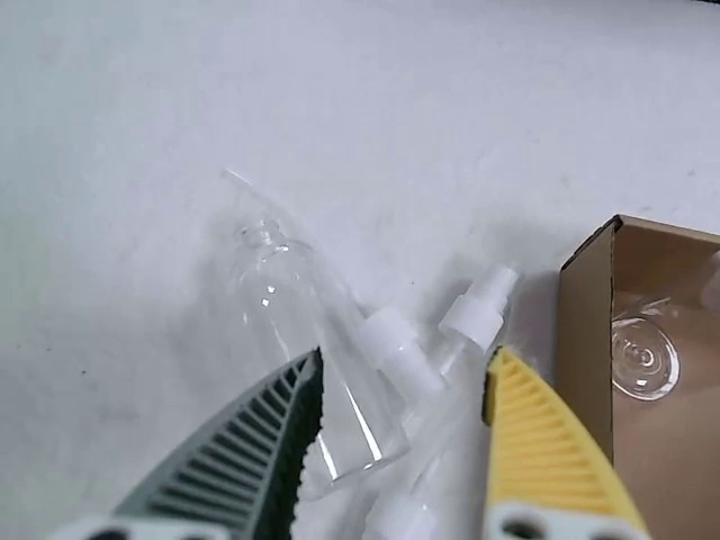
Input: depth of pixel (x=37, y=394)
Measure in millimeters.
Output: 200 mm
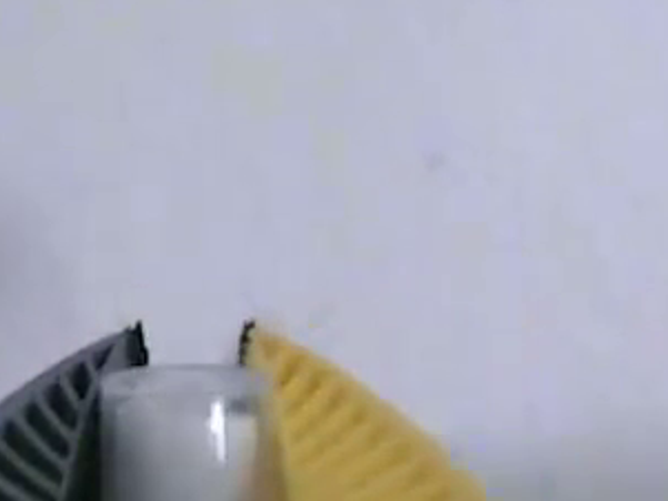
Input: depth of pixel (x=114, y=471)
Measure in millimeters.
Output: 111 mm
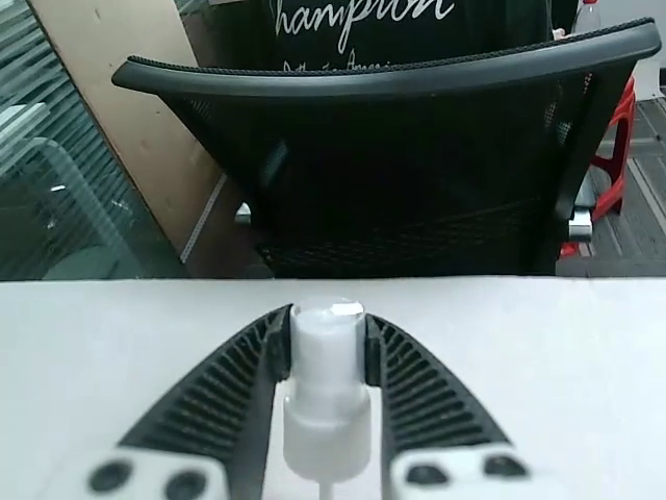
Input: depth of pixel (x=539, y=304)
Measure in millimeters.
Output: 392 mm
